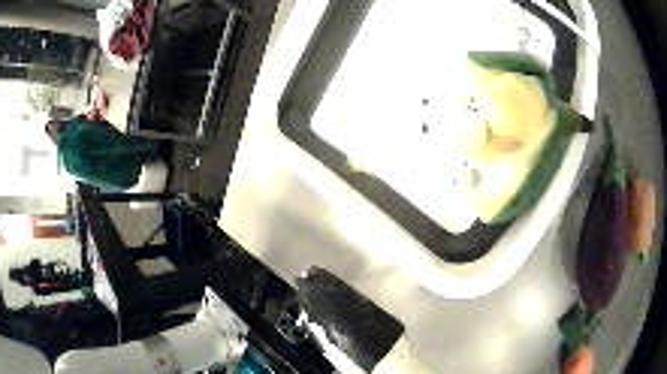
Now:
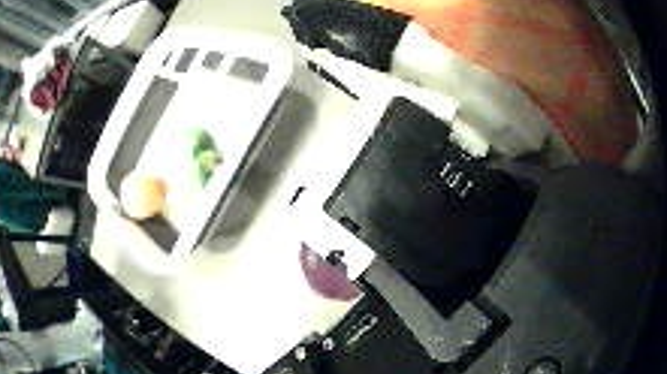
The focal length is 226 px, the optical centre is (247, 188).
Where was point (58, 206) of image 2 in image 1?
[151, 159]
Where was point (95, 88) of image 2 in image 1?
[178, 36]
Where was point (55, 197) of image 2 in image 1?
[148, 149]
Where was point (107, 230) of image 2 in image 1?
[255, 190]
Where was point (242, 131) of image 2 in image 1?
out of view
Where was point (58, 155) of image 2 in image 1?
[147, 106]
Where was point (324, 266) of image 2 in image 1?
out of view
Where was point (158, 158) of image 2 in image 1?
[365, 87]
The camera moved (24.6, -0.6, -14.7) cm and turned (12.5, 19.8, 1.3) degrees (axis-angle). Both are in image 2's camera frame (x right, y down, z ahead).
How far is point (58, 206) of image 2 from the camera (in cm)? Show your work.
Match in image 1: (151, 159)
Lens distortion: too large to triangulate
Estimated depth ~ 166.5 cm
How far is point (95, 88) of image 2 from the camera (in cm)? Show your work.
Match in image 1: (178, 36)
Lens distortion: too large to triangulate
Estimated depth ~ 207.4 cm
